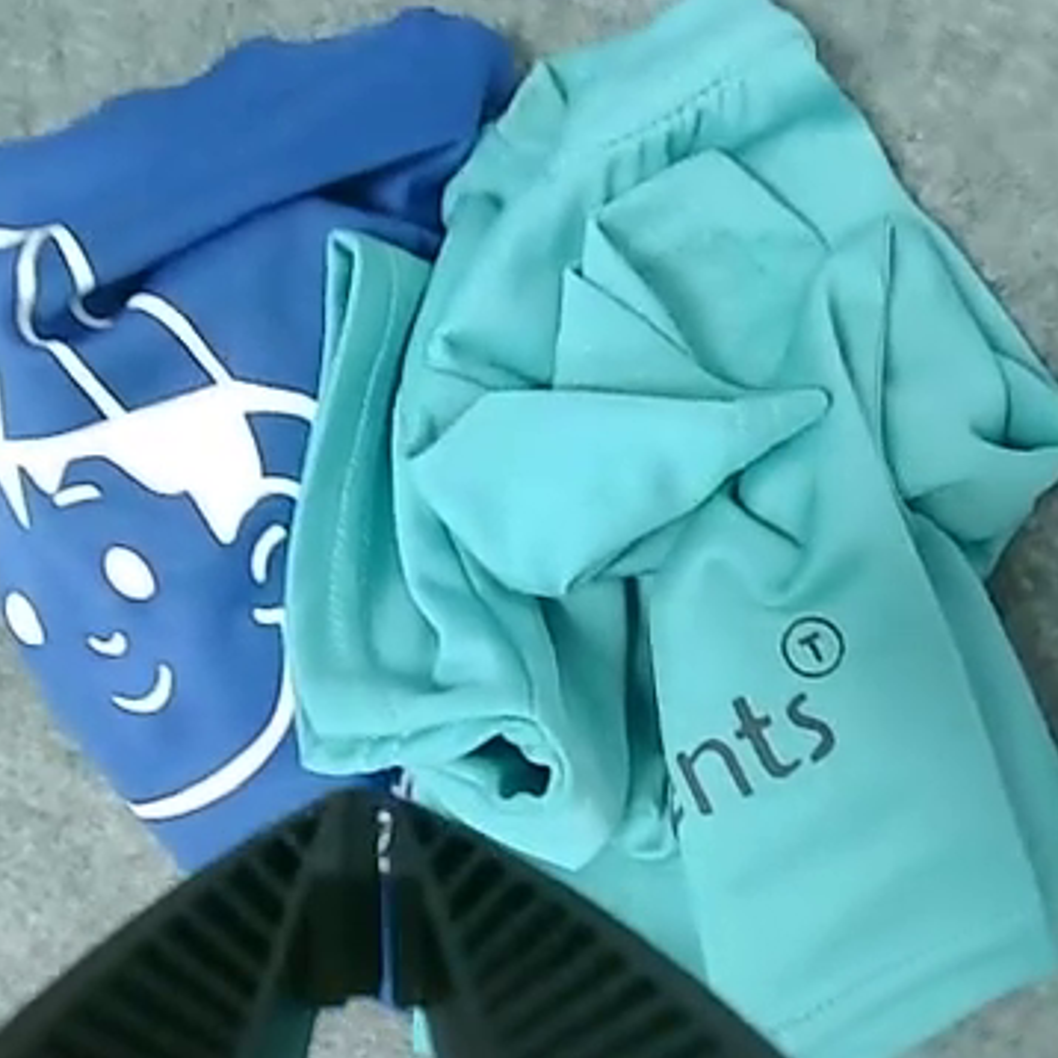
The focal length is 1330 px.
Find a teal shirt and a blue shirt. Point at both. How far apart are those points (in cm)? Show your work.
Teal shirt: at (698, 480), depth: about 24.7 cm
Blue shirt: at (196, 214), depth: about 26.0 cm
Gap in the image plane: about 10.9 cm
Depth gap = 26.0 - 24.7 = 1.3 cm
Distance = sqrt(gap in the image plane^2 + depth gap^2) = sqrt(10.9^2 + 1.3^2) = 11.0 cm
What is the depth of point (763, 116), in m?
0.272
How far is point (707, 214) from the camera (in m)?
0.271
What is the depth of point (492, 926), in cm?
11.1
